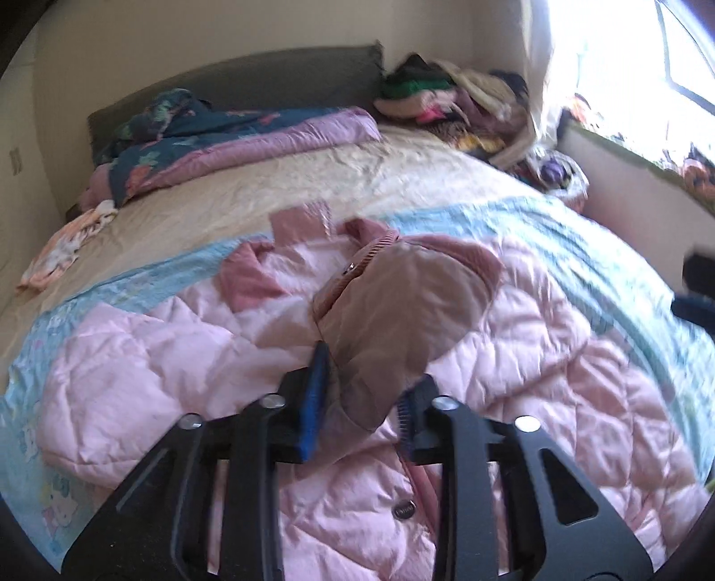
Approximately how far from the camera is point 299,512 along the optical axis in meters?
0.128

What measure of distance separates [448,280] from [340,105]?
1881 mm

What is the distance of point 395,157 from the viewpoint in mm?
855

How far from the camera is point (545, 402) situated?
171mm

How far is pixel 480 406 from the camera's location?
16.5cm

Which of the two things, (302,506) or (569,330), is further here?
(569,330)

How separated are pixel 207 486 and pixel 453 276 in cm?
10.0

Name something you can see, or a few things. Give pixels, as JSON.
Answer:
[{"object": "pink quilted jacket", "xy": [179, 358]}, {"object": "small patterned cloth", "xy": [67, 246]}]

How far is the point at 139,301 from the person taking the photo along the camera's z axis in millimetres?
332

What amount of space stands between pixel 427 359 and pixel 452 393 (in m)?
0.103

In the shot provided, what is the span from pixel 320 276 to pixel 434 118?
1425mm

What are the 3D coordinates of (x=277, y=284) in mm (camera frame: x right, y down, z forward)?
(-90, 0, 305)

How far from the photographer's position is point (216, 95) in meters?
1.266

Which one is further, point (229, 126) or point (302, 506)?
point (229, 126)

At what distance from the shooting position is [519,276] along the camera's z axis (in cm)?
26.5

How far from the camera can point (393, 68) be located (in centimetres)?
156.9

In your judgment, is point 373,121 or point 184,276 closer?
point 184,276

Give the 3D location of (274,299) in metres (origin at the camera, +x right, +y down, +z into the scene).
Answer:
(-0.083, 0.015, 0.269)
